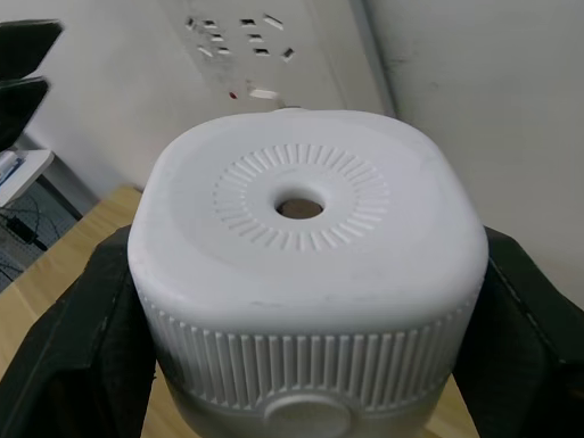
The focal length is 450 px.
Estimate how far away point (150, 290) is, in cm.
6.3
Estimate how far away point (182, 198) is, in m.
0.075
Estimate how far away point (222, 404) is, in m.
0.068
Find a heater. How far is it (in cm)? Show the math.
Pixel: (309, 239)
Edge pixels: (134, 282), (483, 282)
Size in the image = 483 - 134 = 349 px
Actual size: about 5.0 cm
Depth = focal length * actual size / size in the image = 450 * 5.0 / 349 = 6.4 cm
